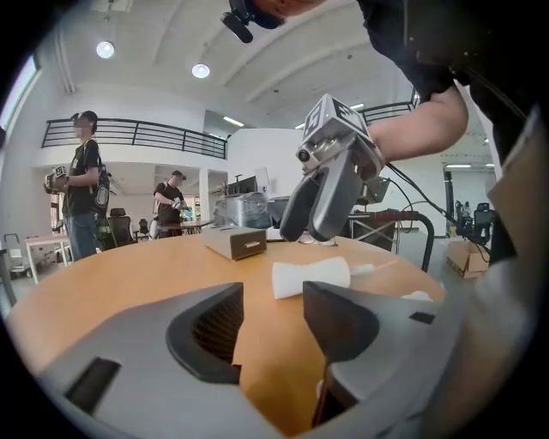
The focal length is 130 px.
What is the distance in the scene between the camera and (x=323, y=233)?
0.351ft

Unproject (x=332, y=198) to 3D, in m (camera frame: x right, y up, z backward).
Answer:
(0.052, 0.016, -0.109)

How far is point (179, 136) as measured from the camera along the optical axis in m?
3.441

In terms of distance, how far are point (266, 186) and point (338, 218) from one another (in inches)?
128.97

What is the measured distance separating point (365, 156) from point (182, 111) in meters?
6.073

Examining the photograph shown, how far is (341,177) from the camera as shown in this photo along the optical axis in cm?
11.4

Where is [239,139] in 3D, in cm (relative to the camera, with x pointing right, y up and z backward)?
(-124.0, 284.8, -424.0)

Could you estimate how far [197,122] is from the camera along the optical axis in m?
3.890

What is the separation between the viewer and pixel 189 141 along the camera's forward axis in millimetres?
3614

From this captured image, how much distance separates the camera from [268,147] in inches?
134.80

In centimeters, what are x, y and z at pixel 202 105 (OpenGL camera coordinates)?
(-292.9, 464.5, -393.8)

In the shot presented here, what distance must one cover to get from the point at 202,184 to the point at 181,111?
295.7 cm

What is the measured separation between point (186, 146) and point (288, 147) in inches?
133.59

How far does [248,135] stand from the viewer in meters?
3.934

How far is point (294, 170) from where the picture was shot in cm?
299.6

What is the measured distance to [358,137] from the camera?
4.57 inches

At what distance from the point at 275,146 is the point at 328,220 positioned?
12.141ft
